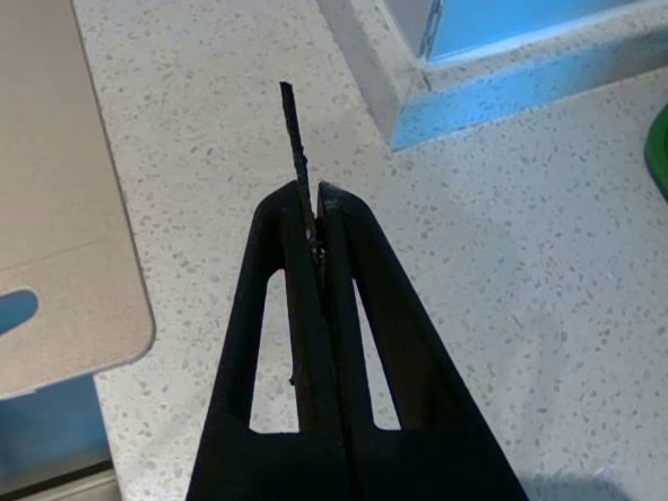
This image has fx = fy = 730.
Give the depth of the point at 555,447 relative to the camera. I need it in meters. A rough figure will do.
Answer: 0.32m
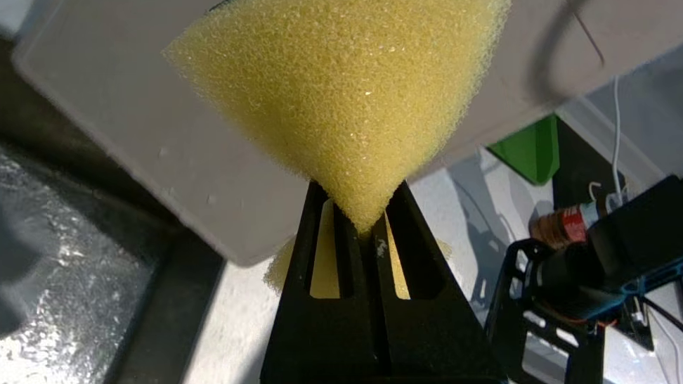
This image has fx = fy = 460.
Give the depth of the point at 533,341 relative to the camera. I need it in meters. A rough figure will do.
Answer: 0.61m
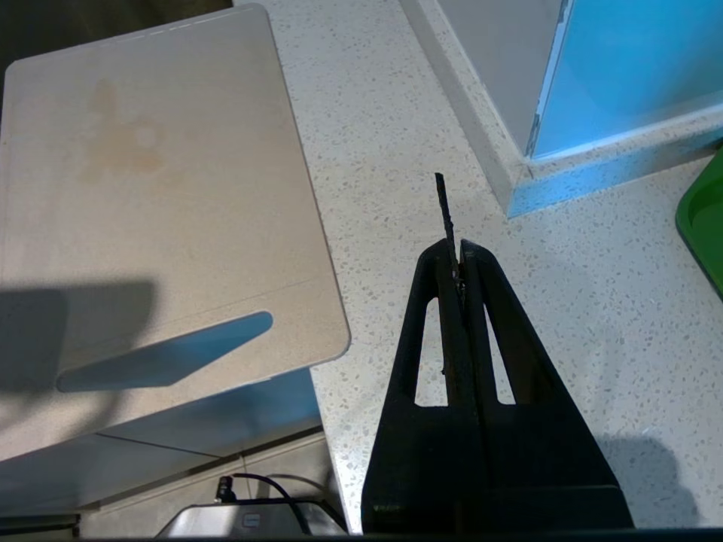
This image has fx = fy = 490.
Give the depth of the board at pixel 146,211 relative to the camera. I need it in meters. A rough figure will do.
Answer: 0.40m
